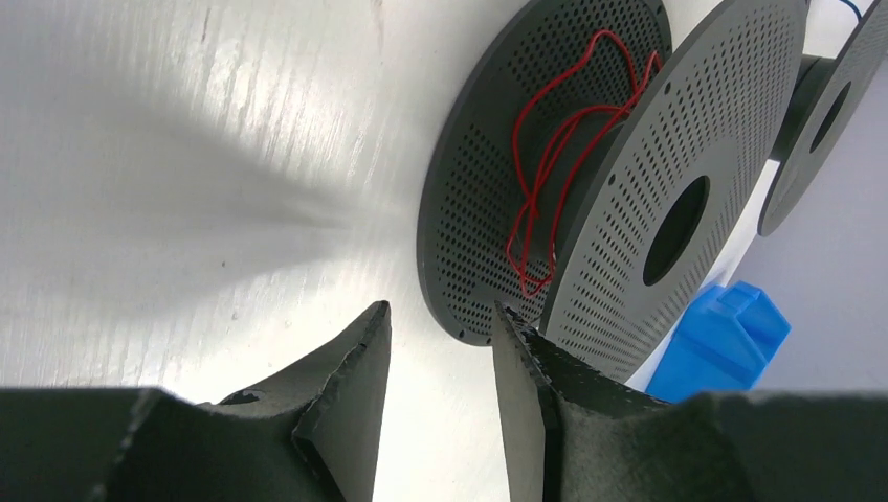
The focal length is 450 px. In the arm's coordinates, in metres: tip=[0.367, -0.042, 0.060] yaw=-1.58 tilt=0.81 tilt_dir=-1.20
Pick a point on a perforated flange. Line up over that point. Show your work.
Perforated flange: at (834, 78)
Going straight down, the gripper lands at: (369, 264)
Offset right in the image ≈ 0.315 m
Offset up in the image ≈ 0.037 m
Image right, in the arm's axes = (cos(yaw), sin(yaw)) = (cos(-1.58), sin(-1.58)) = (-0.009, -1.000)
Image up, in the arm's axes = (-sin(yaw), cos(yaw)) = (1.000, -0.009)
Move = offset right × image right + offset up × image up = 0.315 × (-0.009, -1.000) + 0.037 × (1.000, -0.009) = (0.034, -0.315) m
Goal = tip + move = (0.367, -0.042) + (0.034, -0.315) = (0.401, -0.357) m
Length of the move = √(0.034² + (-0.315)²) = 0.317 m
Lined up already (within 0.02 m)? 0.317 ≥ 0.02, so no
